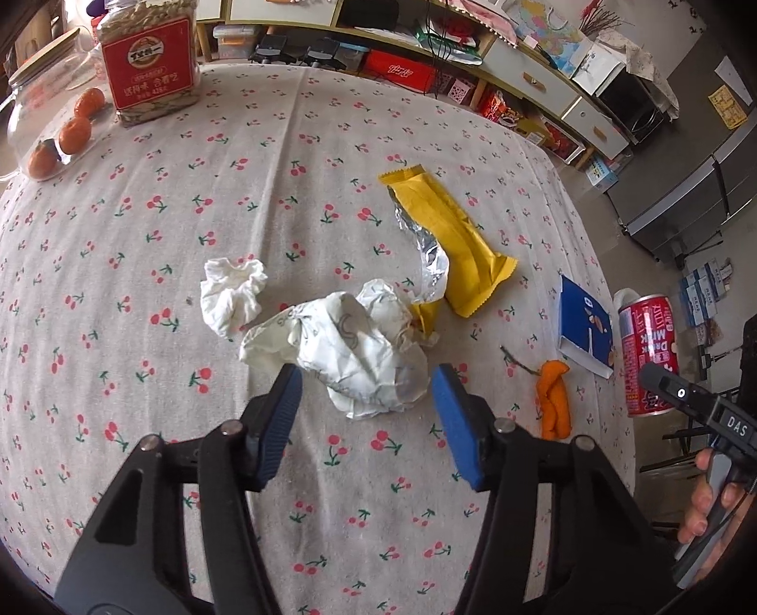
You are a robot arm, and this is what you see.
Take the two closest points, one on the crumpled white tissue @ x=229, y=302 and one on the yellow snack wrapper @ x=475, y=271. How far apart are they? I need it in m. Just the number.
0.11

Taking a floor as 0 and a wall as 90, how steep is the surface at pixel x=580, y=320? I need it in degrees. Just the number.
5

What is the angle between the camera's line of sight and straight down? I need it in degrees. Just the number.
28

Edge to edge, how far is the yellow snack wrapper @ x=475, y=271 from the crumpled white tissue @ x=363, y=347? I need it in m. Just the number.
0.05

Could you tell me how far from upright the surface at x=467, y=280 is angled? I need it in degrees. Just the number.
67

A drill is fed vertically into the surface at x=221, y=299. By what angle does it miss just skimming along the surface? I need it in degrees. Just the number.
63

